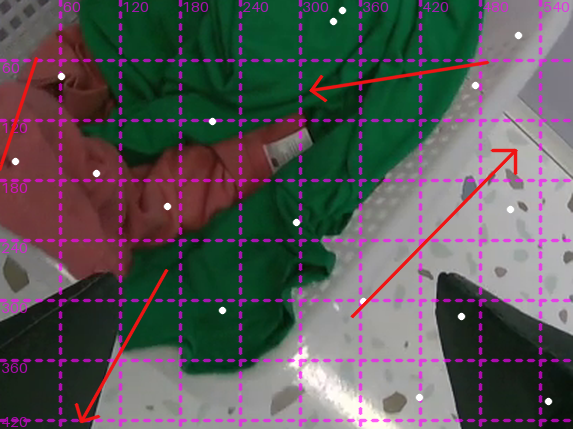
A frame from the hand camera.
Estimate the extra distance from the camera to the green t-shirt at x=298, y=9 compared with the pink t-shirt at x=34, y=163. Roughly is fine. 64 millimetres
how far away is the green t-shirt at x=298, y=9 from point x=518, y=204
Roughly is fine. 253 millimetres
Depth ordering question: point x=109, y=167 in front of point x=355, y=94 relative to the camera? yes
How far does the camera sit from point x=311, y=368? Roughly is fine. 377 millimetres
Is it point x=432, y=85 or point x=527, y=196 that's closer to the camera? point x=432, y=85
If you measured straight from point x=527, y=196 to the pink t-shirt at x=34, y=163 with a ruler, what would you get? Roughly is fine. 367 millimetres
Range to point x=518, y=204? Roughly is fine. 432 millimetres
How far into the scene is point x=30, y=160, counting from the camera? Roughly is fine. 222 millimetres
